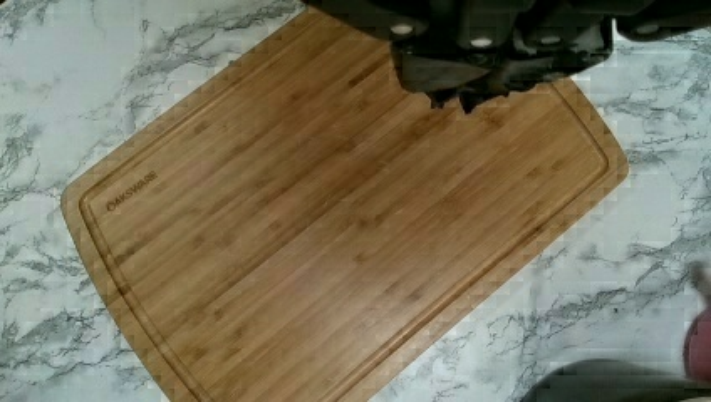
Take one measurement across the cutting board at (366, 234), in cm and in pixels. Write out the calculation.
True span ≈ 29.7 cm
Endpoints: (236, 61), (441, 334)
Span in the image = sqrt((441 - 236)^2 + (334 - 61)^2) = 341 px
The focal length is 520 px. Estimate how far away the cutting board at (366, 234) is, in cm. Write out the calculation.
Distance = focal length * true span / span in the image = 520 * 29.7 / 341 = 45.3 cm
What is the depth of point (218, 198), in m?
0.436
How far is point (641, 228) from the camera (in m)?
0.441
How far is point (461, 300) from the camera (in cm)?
42.1
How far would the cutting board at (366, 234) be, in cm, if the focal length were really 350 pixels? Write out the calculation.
Distance = focal length * true span / span in the image = 350 * 29.7 / 341 = 30.5 cm
